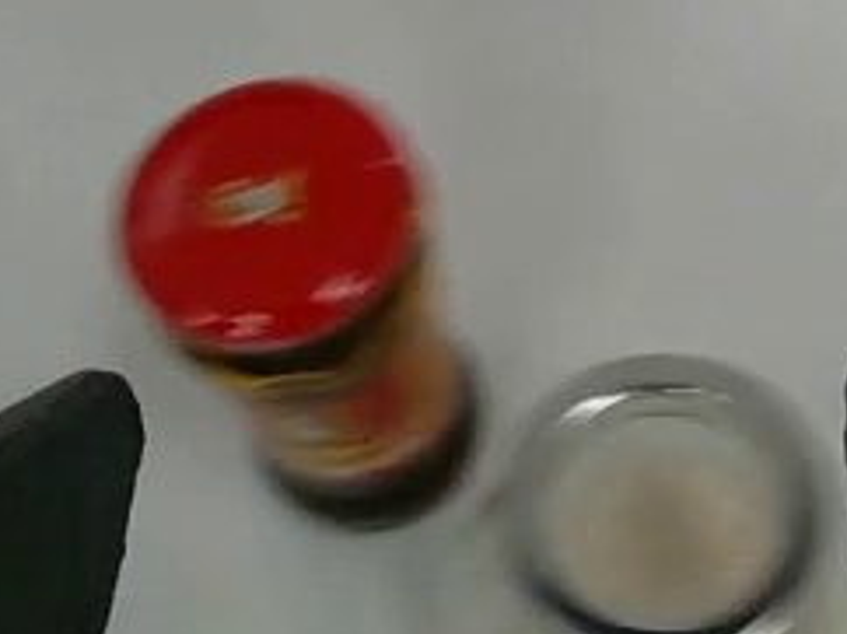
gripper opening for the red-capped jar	2.2 inches
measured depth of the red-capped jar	11.5 inches
